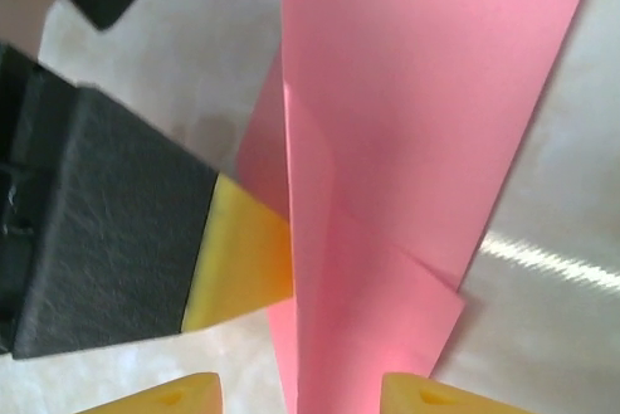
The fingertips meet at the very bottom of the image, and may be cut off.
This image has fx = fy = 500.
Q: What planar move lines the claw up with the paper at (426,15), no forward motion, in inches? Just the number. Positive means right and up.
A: (1.4, 2.4)
